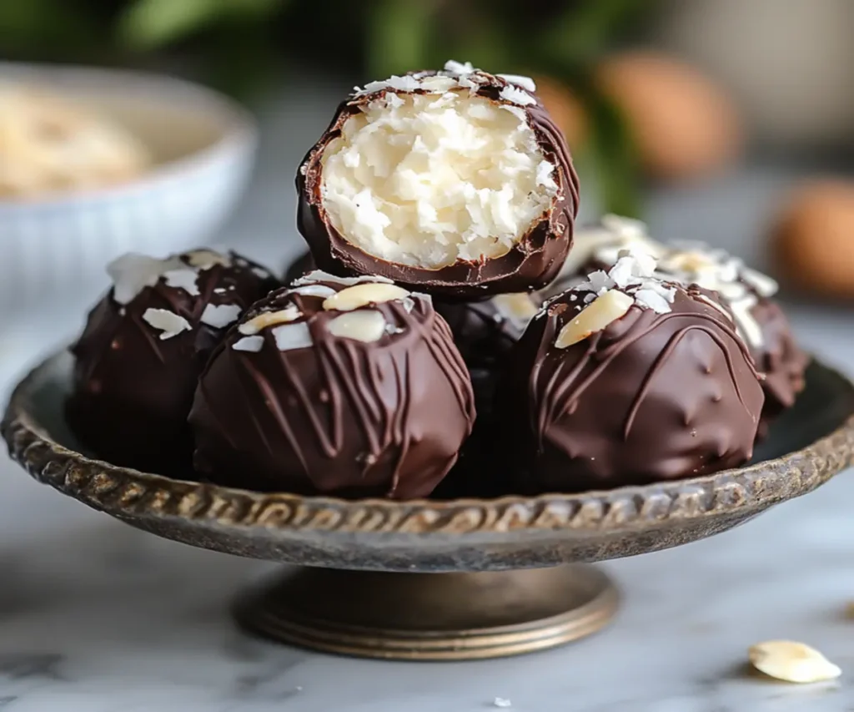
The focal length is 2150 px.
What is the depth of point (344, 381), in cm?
28.2
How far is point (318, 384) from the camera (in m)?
0.282
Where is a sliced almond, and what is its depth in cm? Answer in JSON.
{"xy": [791, 662], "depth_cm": 30.1}
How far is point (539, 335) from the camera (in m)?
0.296
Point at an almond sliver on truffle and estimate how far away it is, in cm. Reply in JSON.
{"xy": [364, 295], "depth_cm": 28.8}
